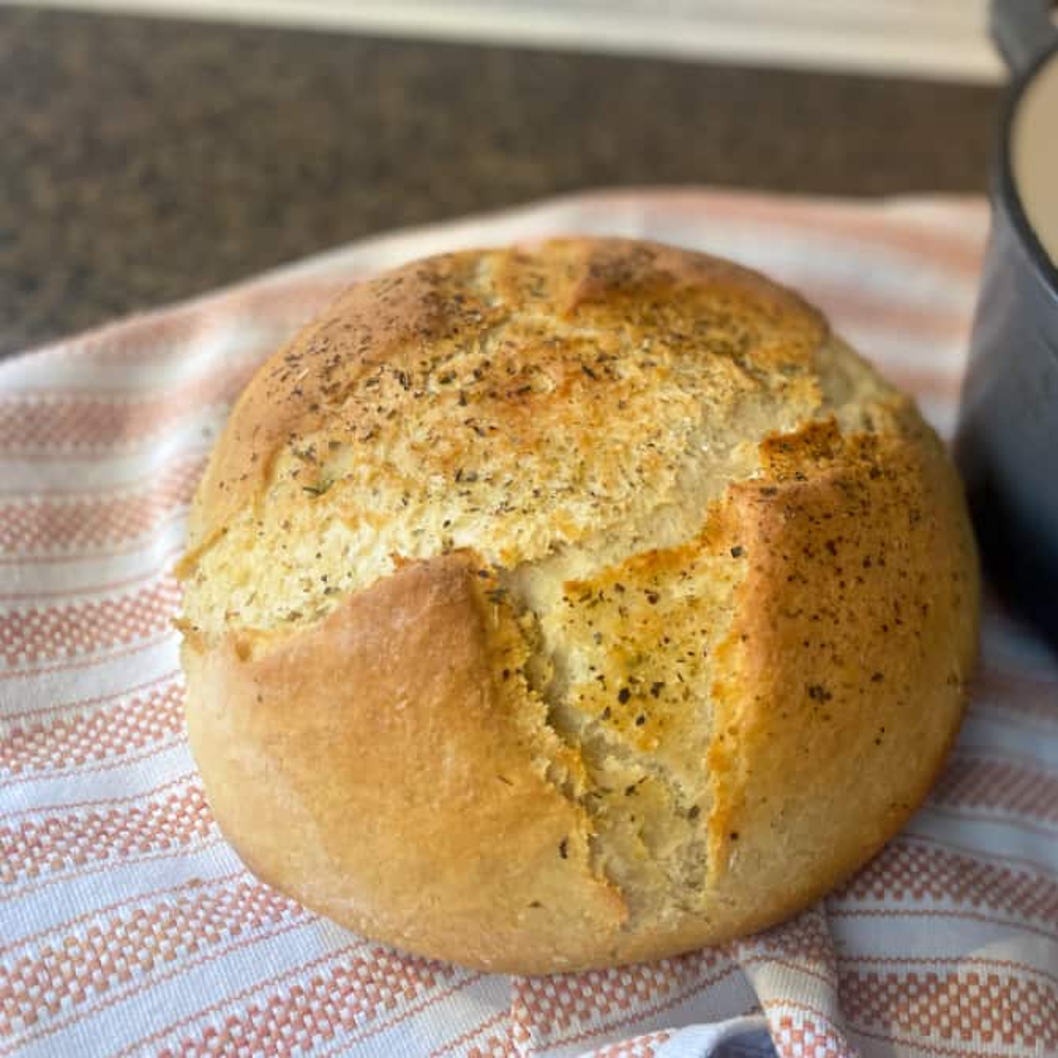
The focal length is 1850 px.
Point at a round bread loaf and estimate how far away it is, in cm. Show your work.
Position in the image: (569, 605)
Edge pixels: (183, 662), (973, 555)
Size in pixels = sqrt((973 - 183)^2 + (662 - 555)^2) = 797 px
Real size ≈ 20.5 cm
Depth = focal length * real size / size in pixels = 1850 * 20.5 / 797 = 47.6 cm
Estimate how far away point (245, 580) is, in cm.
48.5
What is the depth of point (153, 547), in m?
0.57
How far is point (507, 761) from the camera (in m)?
0.45
